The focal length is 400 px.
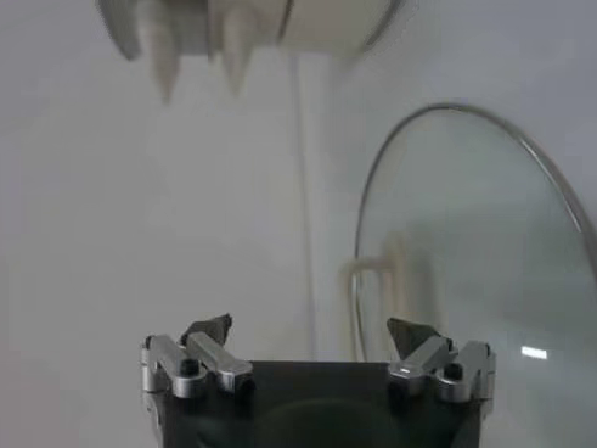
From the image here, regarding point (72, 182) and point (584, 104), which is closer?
point (584, 104)

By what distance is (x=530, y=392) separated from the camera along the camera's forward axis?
216 mm

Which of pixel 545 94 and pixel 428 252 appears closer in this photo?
pixel 545 94

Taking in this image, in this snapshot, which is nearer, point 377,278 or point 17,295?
point 377,278

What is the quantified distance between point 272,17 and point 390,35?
0.100 metres

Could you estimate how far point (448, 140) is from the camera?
0.878 feet

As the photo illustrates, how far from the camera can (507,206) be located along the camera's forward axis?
8.78 inches

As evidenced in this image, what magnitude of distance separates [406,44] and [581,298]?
21.5 centimetres

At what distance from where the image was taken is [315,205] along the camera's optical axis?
1.950ft

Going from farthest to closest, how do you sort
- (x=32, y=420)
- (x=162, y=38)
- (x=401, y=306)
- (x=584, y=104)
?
(x=32, y=420), (x=401, y=306), (x=162, y=38), (x=584, y=104)

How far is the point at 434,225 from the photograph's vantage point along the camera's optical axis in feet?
0.958

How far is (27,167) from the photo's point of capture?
582 millimetres

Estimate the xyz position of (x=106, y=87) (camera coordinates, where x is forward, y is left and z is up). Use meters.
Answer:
(0.605, 0.294, 0.209)

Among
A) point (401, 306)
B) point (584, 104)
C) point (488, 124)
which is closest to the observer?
point (584, 104)

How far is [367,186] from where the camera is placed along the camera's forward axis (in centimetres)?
39.8

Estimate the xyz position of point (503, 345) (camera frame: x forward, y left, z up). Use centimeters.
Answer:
(23.3, -12.0, -7.1)

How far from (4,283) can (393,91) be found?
59.2 centimetres

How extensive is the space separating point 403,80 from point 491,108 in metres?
0.100

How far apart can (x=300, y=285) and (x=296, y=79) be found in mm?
331

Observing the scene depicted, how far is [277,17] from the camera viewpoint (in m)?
0.297

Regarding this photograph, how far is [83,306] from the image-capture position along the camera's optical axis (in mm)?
587

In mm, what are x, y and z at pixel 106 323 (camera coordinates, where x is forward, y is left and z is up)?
(591, 287, -148)

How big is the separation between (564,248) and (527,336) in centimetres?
5.5
